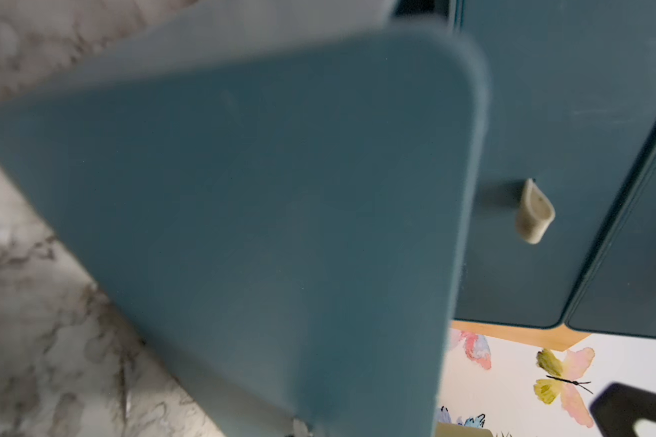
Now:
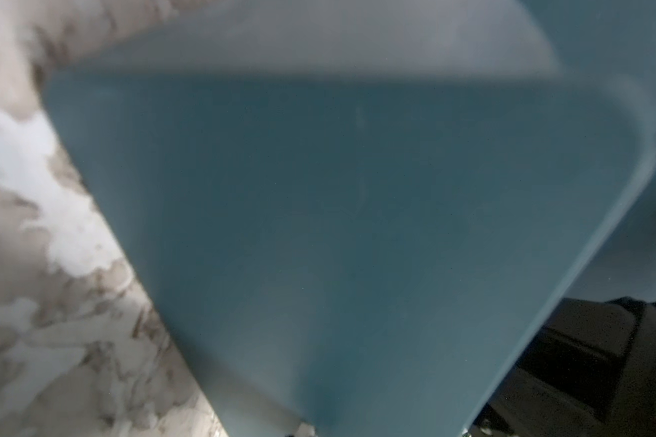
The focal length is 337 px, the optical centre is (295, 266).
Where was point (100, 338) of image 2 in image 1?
out of view
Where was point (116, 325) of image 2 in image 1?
out of view
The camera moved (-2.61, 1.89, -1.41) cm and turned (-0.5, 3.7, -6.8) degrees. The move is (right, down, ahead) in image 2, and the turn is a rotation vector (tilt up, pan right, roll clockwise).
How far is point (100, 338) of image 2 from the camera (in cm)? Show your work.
Match in image 1: out of view, so can't triangulate
Depth ≈ 6.4 cm
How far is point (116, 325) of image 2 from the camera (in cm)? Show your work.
Match in image 1: out of view, so can't triangulate
Depth ≈ 6.7 cm
